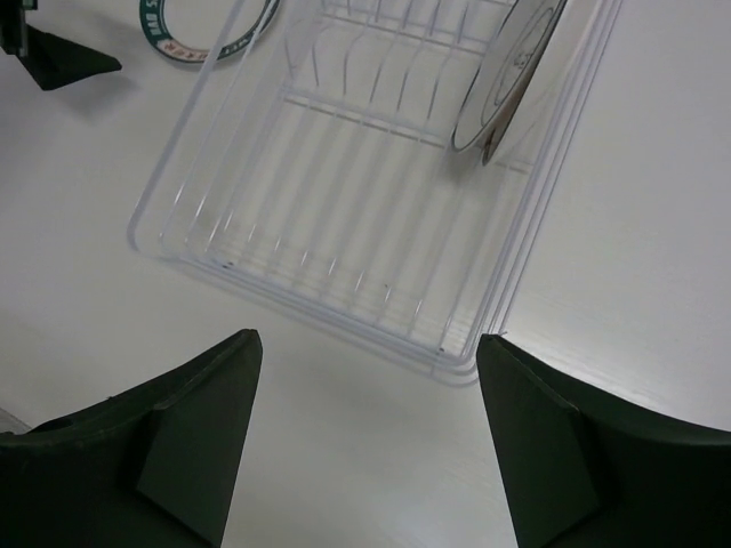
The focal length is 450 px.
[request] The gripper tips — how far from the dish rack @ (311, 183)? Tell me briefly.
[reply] I'd put it at 13.9 inches.
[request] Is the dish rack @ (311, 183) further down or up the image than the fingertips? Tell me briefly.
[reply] The dish rack @ (311, 183) is further up in the image.
